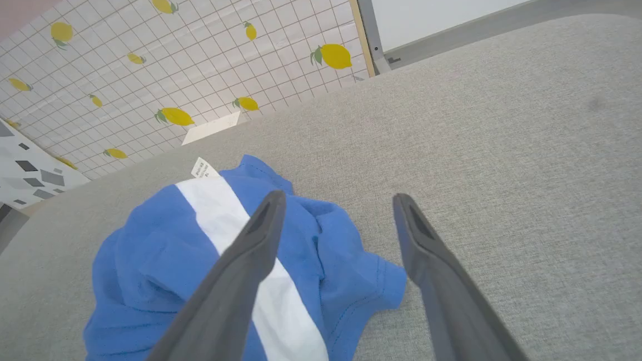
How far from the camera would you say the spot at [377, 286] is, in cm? 15.9 cm
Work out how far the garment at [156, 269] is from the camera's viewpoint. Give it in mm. 170 mm
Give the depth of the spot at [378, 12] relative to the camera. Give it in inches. 35.0 in
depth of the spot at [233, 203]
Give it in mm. 206 mm
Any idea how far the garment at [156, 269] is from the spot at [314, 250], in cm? 9.7 cm
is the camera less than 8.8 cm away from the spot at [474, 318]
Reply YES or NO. YES
